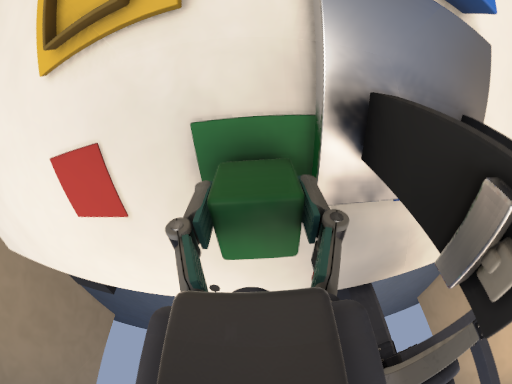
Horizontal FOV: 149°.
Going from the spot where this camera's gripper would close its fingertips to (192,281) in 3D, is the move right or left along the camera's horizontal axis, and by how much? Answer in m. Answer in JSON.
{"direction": "left", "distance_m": 0.026}

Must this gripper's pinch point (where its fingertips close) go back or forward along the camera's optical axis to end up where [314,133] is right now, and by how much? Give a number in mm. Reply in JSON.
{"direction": "forward", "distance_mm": 22}

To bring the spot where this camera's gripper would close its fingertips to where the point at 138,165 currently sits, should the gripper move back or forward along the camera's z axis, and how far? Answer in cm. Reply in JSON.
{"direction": "forward", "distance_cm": 3.8}

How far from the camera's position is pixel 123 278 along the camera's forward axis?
1.006 feet

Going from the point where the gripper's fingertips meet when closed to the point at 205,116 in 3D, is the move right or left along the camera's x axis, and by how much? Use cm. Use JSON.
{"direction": "left", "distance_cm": 4.2}

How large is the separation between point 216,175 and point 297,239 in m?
0.07

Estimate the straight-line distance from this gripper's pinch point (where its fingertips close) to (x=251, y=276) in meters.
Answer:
0.19

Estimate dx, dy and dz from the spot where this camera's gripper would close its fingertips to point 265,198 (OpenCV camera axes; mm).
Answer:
(5, -2, -22)

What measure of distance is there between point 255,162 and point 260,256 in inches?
2.84

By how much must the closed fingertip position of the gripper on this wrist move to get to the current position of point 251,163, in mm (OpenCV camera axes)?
(-4, -28, 15)

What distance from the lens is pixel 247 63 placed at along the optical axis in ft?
0.42

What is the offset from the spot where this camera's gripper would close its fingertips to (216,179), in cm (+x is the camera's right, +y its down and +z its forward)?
(-2.8, -1.5, -0.2)

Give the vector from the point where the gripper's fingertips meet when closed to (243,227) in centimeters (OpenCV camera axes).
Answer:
(-0.8, 1.7, -1.0)

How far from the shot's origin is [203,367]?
2.2 centimetres

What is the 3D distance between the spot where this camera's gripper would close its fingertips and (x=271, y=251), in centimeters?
3.9

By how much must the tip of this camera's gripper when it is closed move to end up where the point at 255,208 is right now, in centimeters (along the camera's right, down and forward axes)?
(-0.1, 0.4, -1.9)

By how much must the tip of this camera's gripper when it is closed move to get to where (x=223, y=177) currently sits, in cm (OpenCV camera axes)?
(-2.3, -1.6, 0.0)

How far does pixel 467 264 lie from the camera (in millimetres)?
38

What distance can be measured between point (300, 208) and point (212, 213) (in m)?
0.05

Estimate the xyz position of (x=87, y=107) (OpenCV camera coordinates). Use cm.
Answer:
(-16.9, -8.5, 13.4)
